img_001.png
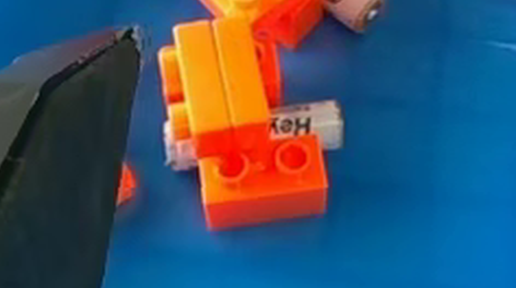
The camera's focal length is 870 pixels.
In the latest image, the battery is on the right.
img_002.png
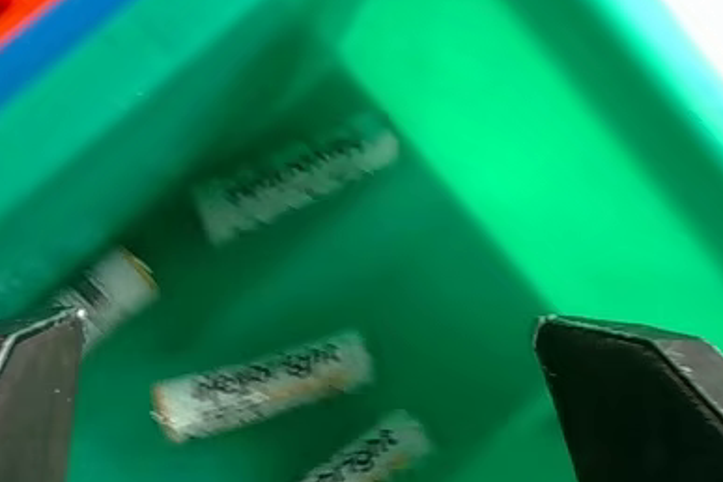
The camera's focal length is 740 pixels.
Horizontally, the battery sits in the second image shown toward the left.
